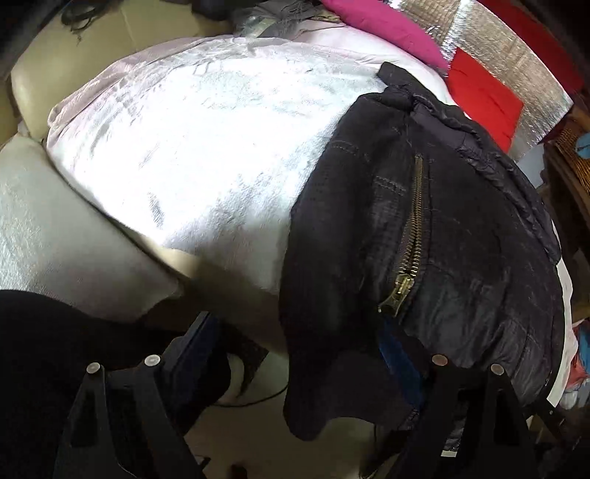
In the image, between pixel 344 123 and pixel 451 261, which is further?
pixel 344 123

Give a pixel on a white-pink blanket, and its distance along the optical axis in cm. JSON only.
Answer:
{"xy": [202, 147], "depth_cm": 15.1}

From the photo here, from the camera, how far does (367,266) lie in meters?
0.111

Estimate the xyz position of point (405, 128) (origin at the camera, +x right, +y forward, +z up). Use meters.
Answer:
(0.108, 0.176, 0.121)

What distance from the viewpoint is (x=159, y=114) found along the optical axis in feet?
0.528

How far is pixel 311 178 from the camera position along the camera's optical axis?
127mm

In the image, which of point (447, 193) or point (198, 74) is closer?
point (447, 193)

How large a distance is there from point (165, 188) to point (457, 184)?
0.787 feet

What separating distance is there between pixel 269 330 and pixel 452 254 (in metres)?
0.122

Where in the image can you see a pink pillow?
(387, 26)

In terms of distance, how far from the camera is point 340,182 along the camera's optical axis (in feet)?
0.388

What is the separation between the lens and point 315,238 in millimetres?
108

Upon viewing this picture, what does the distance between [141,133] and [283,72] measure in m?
0.186

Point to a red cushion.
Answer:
(483, 99)

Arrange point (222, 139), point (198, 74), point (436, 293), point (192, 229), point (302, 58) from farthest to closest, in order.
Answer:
1. point (302, 58)
2. point (198, 74)
3. point (222, 139)
4. point (192, 229)
5. point (436, 293)

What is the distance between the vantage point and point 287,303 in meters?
0.107

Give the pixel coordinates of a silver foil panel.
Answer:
[516,58]

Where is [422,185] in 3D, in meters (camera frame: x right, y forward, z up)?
(0.093, 0.139, 0.048)

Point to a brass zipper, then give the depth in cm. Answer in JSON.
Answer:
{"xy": [415, 221], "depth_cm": 12.1}

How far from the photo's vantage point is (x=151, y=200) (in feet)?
0.437

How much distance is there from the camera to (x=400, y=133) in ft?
0.541

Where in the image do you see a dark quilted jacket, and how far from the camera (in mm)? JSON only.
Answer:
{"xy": [442, 206], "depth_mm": 134}

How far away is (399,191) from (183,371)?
0.150m
